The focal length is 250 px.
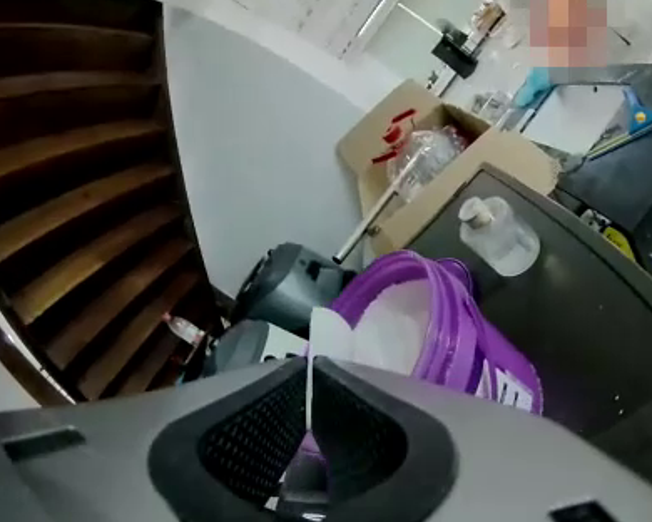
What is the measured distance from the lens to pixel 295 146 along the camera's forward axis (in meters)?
1.345

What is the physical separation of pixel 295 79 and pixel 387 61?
4450mm

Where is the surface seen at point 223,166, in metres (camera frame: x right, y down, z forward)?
(-0.636, -0.580, 1.425)

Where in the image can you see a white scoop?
(310, 404)

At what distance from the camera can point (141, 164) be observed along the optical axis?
3.974ft

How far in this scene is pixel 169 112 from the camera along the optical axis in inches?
48.12

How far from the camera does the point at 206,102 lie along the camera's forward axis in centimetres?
123.0

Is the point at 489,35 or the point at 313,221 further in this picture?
the point at 489,35

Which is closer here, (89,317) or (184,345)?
(89,317)

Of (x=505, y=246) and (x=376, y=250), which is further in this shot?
(x=376, y=250)

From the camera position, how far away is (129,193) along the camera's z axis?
109.6cm

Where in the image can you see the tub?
[442,317]

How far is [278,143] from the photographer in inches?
52.76

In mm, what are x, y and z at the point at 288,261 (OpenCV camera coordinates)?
(-191, 5, 1278)

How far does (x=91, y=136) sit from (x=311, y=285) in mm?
1297

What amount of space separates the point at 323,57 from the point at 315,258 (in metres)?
1.460

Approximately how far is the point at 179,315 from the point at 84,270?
951 mm

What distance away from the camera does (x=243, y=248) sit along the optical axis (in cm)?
172.2

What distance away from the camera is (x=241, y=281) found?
6.198ft
